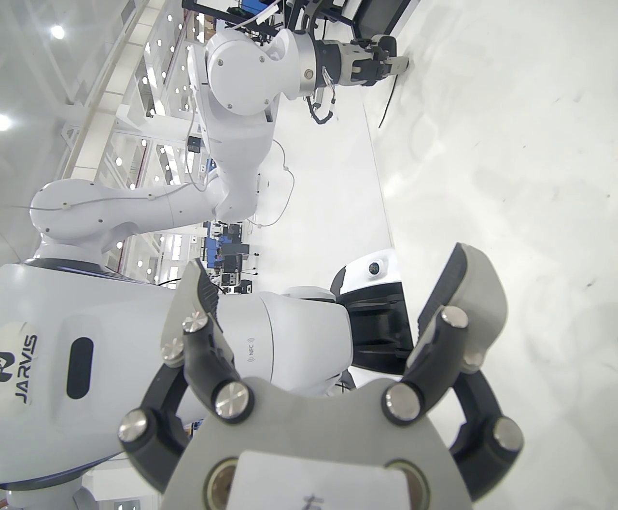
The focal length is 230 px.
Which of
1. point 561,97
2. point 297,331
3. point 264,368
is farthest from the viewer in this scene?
point 297,331

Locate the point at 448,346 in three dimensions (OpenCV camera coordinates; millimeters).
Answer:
(39, 31, 71)

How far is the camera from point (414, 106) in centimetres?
33.0

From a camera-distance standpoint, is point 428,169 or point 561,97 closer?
point 561,97

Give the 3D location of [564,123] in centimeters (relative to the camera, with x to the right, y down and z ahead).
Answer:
(19.3, -9.8, 17.3)

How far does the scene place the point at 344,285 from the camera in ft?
3.400

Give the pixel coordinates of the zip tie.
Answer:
(386, 103)

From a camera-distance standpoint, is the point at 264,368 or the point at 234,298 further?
the point at 234,298

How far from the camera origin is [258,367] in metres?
0.380

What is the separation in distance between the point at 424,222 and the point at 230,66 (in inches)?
11.49

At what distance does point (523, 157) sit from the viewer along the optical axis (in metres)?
0.202

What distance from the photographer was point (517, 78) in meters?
0.205

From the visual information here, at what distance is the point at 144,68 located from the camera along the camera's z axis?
413.5 cm

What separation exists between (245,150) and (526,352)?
394mm

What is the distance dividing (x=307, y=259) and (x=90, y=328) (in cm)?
210.9

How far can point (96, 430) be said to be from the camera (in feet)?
0.798

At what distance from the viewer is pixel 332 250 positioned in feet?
6.356

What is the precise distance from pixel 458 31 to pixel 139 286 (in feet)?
1.872
